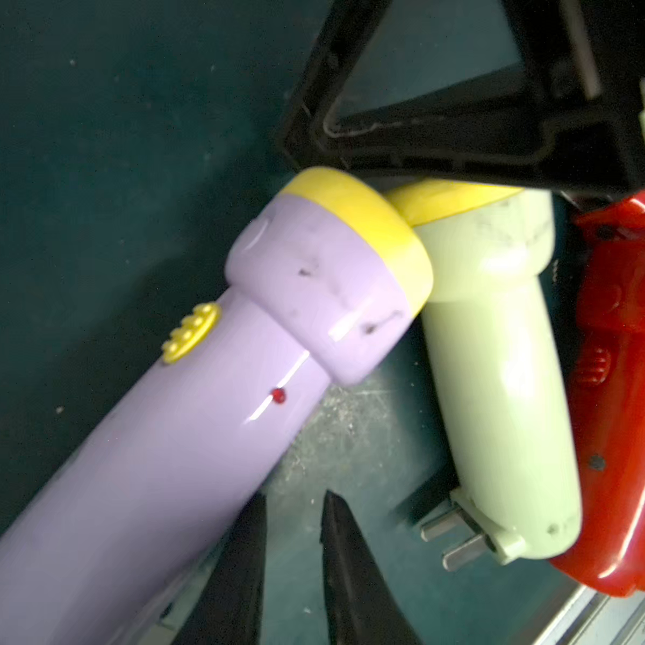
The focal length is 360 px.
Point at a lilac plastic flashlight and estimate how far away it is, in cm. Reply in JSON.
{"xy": [84, 570], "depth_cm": 6.4}
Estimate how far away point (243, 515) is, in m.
0.087
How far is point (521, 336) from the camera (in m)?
0.101
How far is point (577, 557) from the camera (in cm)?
12.9
